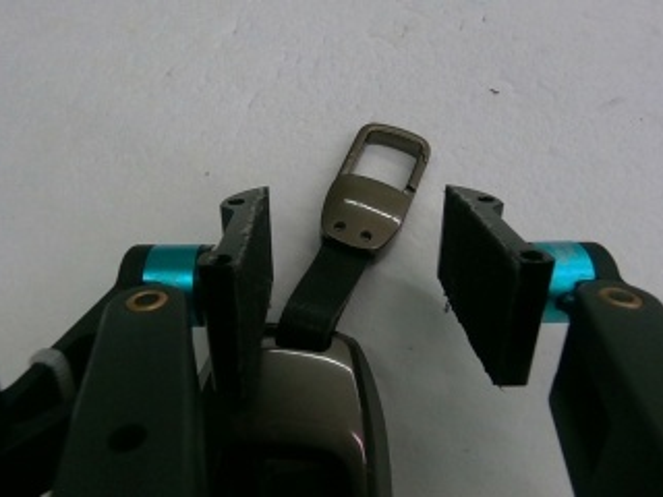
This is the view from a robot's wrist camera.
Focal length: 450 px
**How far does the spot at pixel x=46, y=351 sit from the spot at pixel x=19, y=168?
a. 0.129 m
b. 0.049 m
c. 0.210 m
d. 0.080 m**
d. 0.080 m

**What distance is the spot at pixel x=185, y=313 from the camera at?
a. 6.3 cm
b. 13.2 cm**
a. 6.3 cm

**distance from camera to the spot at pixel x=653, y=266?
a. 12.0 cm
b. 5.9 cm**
a. 12.0 cm

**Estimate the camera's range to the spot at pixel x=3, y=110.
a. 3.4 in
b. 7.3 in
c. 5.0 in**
c. 5.0 in

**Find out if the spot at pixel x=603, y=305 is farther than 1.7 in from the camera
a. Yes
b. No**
a. Yes

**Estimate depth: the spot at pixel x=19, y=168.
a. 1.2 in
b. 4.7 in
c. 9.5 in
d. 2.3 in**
b. 4.7 in

